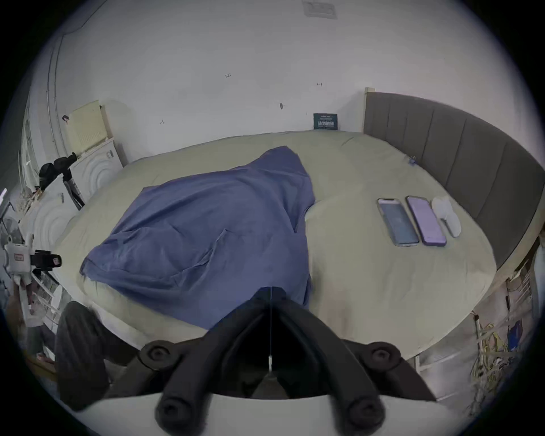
<question>Depth estimate for the point at column 239, row 158, please. Measure in cm. Use a full sentence.</question>
<answer>The z-distance from the camera to the point at column 239, row 158 is 62.8 cm.</answer>
<question>How much distance lies between the point at column 325, row 218 and the point at column 282, row 126, point to point? Measure in cm. Use a full sentence.</question>
<answer>The point at column 282, row 126 lies at a distance from the point at column 325, row 218 of about 95.0 cm.</answer>
<question>distance from the point at column 214, row 158 to the point at column 233, row 148? Measure in cm. Use a full sentence.</question>
<answer>The estimated distance from the point at column 233, row 148 to the point at column 214, row 158 is 15.4 cm.</answer>
<question>From where this photo was taken, how far away is the point at column 189, row 144? Measure in cm. Use a full sentence.</question>
<answer>The distance from the camera to the point at column 189, row 144 comes out to 111.3 cm.</answer>
<question>Where along the depth axis is the point at column 325, row 218, counting from the camera? Measure in cm. Use a full sentence.</question>
<answer>The depth of the point at column 325, row 218 is 32.8 cm.</answer>
<question>Which of the point at column 282, row 126 or the point at column 214, row 158 is the shorter distance from the camera? Use a full sentence.</question>
<answer>Between the point at column 282, row 126 and the point at column 214, row 158, the one closer to the camera is the point at column 214, row 158.</answer>
